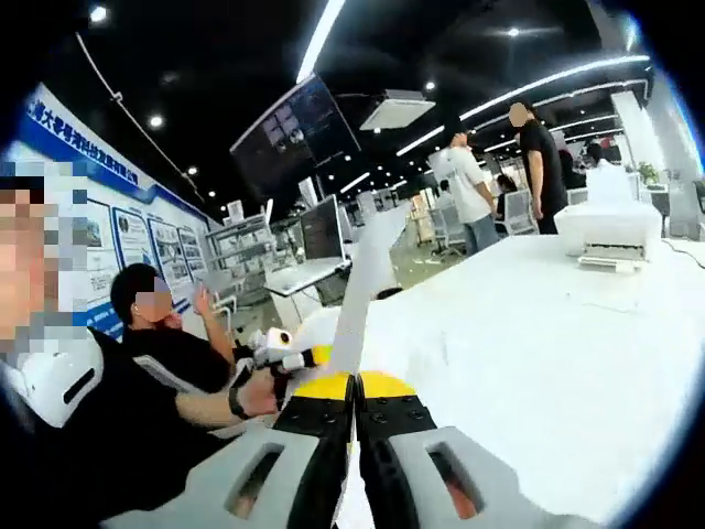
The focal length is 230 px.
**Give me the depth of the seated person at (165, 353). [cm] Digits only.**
59.5

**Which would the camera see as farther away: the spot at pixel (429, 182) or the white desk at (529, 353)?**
spot at pixel (429, 182)

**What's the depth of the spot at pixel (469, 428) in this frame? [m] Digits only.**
0.209

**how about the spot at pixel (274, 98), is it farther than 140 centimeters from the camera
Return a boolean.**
True

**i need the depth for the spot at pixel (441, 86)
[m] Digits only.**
2.542

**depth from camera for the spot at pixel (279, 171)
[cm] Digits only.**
86.6

